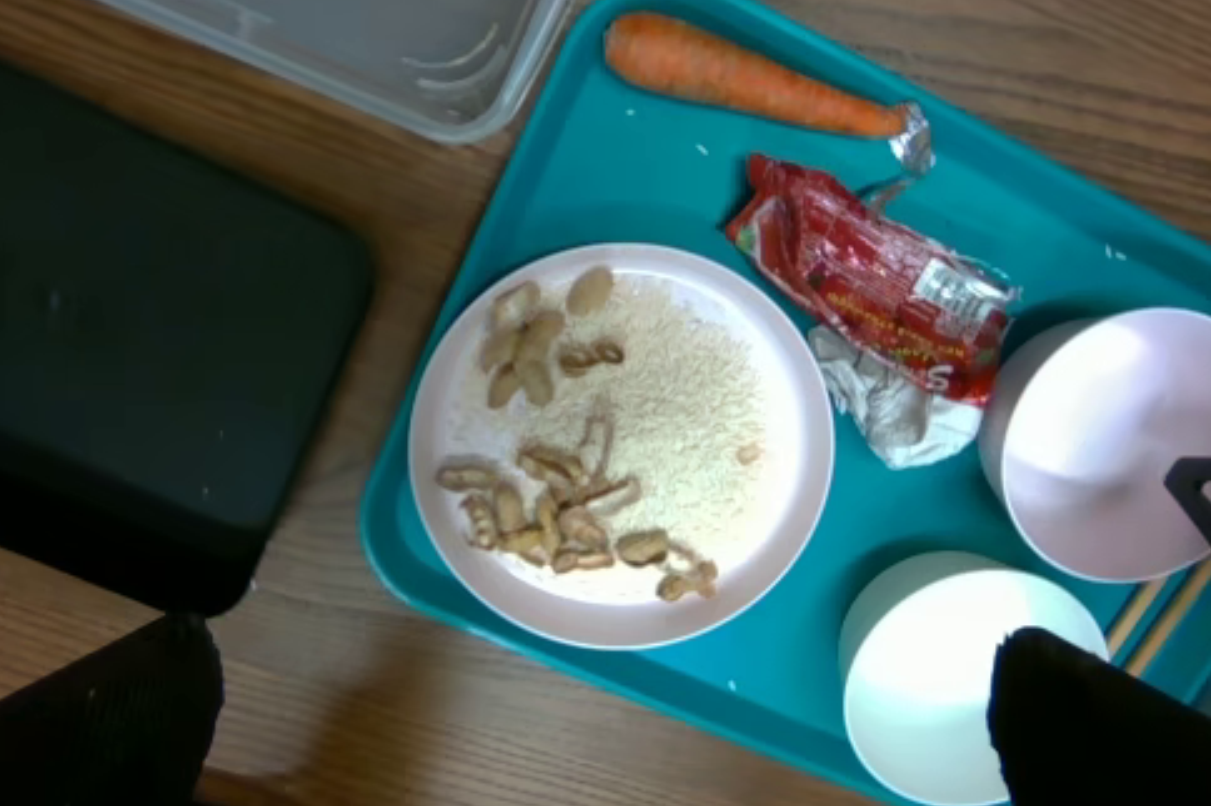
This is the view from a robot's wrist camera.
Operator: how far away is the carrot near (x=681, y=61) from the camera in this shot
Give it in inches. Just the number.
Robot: 12.5
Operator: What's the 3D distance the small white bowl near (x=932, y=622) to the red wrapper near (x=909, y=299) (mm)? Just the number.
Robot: 156
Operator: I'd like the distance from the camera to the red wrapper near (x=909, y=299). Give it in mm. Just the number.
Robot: 352
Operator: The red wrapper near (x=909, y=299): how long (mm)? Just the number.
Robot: 121
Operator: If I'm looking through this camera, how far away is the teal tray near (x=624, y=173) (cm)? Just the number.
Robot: 35.0
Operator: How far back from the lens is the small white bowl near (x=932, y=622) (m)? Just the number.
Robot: 0.385
